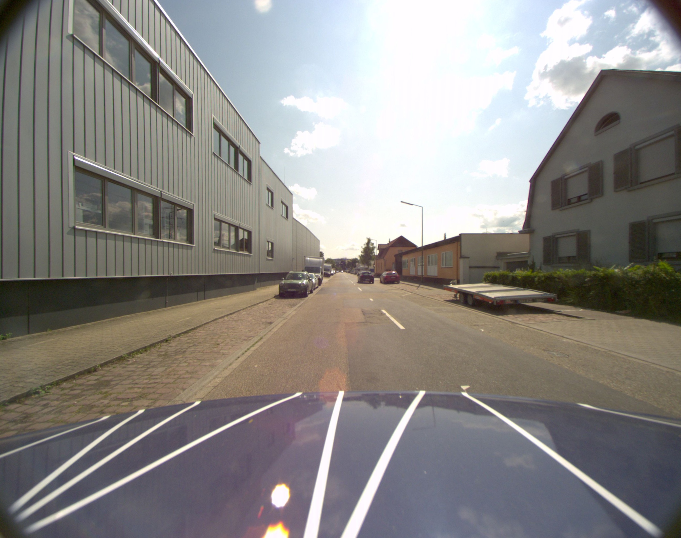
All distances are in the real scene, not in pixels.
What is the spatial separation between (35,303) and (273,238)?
17.9 m

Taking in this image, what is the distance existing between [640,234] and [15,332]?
1965 centimetres

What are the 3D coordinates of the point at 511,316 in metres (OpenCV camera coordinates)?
(5.91, 1.58, 8.34)

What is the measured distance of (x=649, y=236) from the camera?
9.32 m

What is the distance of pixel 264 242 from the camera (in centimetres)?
2057

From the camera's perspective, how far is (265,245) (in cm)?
2081

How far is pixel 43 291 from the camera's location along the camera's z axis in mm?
5598

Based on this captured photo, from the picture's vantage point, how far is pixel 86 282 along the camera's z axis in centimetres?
635

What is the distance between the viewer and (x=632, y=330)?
7214mm

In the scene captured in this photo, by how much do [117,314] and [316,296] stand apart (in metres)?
9.89

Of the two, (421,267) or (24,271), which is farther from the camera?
(421,267)

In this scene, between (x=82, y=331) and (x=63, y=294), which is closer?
(x=63, y=294)

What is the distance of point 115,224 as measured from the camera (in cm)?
873

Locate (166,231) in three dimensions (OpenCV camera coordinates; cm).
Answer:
(-723, -167, 984)

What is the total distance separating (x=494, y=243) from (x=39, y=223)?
22.5 meters

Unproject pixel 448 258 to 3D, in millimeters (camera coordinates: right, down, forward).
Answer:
(9171, -1111, 20605)

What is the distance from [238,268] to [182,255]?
470 cm

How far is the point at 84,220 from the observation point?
790 cm

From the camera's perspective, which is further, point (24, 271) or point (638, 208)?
point (638, 208)

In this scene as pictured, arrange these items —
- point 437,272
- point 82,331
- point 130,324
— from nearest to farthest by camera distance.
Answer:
point 82,331 → point 130,324 → point 437,272

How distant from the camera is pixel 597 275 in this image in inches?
434

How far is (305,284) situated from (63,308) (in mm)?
9900

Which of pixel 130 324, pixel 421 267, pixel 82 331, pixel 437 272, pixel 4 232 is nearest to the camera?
pixel 4 232
